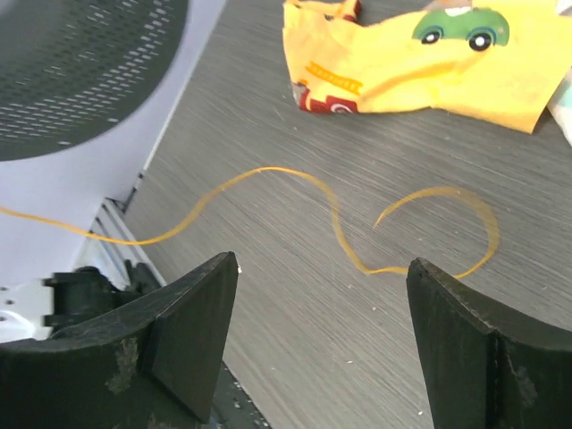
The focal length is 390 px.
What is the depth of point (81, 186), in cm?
70.8
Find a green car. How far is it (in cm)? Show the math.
Pixel: (478, 26)
Edges: (416, 26), (509, 31)
Apparent size = √((509 − 416)² + (31 − 26)²) = 93 px
True size ≈ 8.4 cm
Distance from the camera = focal length × true size / apparent size = 390 × 8.4 / 93 = 35.2 cm
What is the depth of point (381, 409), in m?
0.341
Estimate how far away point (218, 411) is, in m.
0.455
